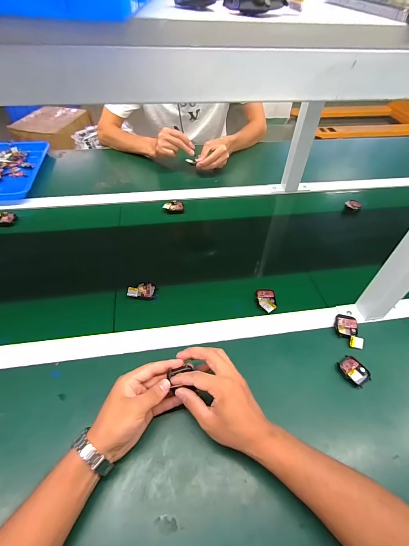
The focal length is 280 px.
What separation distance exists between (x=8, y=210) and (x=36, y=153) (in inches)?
11.29

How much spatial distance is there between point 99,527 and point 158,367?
0.609 feet

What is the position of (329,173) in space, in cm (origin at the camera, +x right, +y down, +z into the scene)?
(50.9, -40.6, 114.5)

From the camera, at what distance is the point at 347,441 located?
0.395 m

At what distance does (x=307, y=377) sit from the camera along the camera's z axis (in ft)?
1.492

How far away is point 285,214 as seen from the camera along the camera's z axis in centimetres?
86.1

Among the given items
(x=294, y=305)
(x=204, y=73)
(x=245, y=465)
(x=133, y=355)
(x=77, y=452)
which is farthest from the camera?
(x=294, y=305)

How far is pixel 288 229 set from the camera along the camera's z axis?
34.03 inches

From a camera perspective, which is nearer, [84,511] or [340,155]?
[84,511]

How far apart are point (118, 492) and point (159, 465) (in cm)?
5.5

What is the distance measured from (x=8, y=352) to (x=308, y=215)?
781 mm

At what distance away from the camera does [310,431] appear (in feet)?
1.330

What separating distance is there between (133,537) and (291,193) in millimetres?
782

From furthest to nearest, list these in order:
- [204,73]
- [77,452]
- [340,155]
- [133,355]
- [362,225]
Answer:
[340,155], [362,225], [133,355], [77,452], [204,73]

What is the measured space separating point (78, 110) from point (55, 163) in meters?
1.609

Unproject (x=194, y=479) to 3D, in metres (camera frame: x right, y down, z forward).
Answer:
(-0.012, 0.266, 0.362)

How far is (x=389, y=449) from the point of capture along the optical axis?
38.9 centimetres

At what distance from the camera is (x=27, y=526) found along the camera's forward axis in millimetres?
283

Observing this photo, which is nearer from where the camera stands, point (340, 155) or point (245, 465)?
point (245, 465)

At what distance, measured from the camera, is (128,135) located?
89.6 centimetres

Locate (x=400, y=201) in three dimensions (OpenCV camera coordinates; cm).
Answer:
(48.1, -17.6, 68.9)

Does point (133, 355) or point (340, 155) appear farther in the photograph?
point (340, 155)

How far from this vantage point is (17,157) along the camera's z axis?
83.9 centimetres
